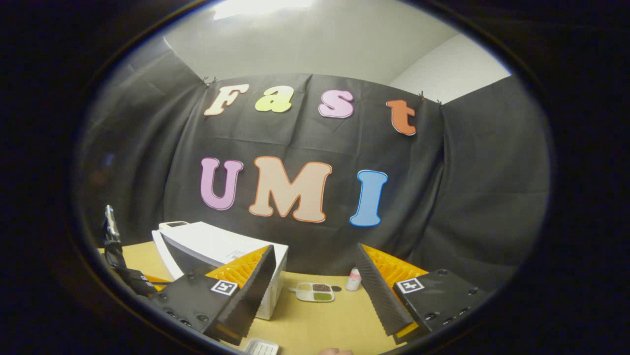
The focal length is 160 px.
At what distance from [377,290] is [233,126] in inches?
38.10

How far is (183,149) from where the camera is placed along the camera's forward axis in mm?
742

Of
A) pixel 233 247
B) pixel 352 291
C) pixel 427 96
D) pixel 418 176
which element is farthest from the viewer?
pixel 427 96

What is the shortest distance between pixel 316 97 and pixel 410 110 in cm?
58.9

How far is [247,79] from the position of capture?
2.787 feet

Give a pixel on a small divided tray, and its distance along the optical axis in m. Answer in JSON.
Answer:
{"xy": [315, 292], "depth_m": 0.528}

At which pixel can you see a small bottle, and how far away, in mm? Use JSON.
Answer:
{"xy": [353, 279], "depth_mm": 561}

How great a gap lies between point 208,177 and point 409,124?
1211 mm

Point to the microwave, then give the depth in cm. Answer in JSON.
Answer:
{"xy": [224, 249], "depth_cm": 39.0}

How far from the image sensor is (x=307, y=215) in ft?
2.332

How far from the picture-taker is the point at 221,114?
0.784 metres

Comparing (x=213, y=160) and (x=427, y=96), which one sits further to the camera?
(x=427, y=96)

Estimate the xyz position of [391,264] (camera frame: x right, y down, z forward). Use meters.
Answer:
(0.063, 0.079, 0.104)

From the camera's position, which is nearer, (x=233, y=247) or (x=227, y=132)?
(x=233, y=247)

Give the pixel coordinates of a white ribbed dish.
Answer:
(261,346)

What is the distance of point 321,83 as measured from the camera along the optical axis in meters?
0.815

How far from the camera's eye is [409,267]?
0.293 ft

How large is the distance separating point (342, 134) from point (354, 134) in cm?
6.5

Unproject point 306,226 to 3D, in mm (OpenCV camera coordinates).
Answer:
(-42, 242, 710)

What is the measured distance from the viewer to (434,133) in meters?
0.731

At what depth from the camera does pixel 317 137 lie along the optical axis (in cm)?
75.6
